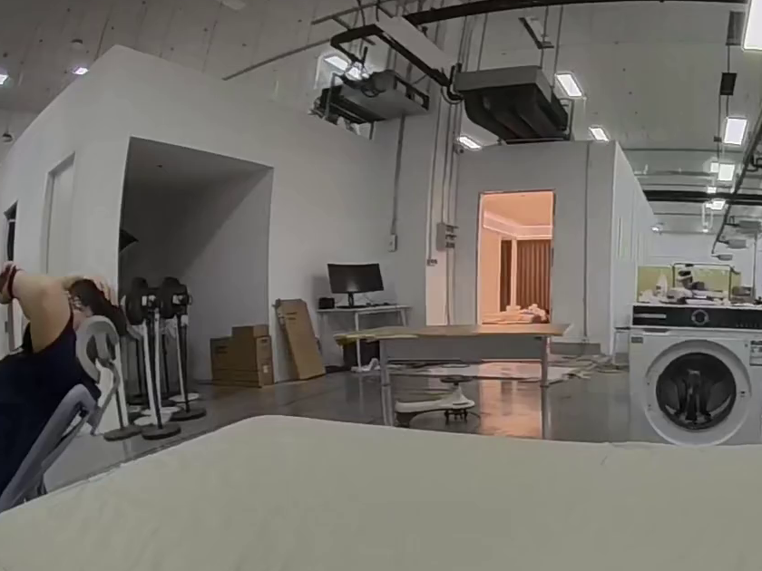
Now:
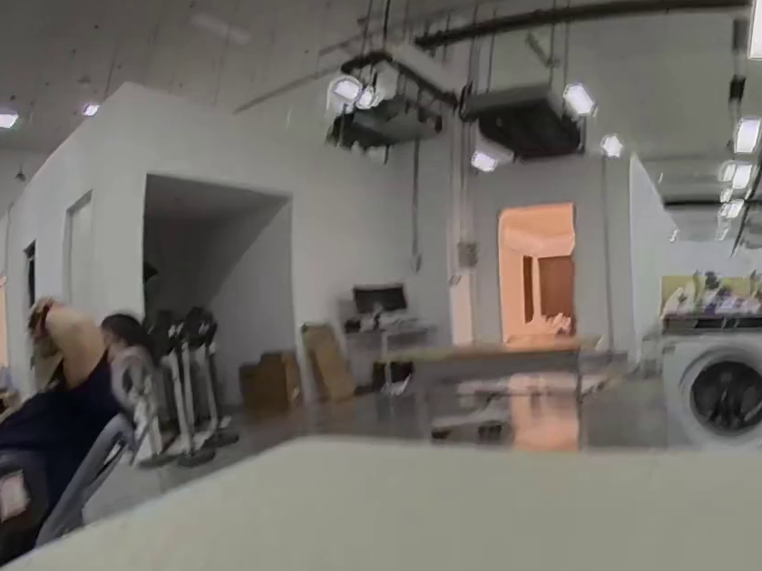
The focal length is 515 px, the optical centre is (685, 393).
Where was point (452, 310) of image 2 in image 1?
[427, 292]
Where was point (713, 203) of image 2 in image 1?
[696, 197]
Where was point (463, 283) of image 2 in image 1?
[439, 265]
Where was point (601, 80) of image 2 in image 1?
[592, 66]
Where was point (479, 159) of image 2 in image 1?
[464, 140]
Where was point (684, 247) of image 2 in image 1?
[664, 240]
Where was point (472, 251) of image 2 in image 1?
[450, 233]
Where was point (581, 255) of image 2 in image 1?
[560, 242]
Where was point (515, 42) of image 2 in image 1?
[508, 22]
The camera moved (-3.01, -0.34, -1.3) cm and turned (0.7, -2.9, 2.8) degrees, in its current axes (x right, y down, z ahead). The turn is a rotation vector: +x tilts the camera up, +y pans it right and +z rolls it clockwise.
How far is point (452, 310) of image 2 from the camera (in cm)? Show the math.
Match in image 1: (427, 292)
Lens distortion: too large to triangulate
Depth ≈ 634.5 cm
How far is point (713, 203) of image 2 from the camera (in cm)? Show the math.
Match in image 1: (696, 197)
Lens distortion: too large to triangulate
Depth ≈ 849.4 cm
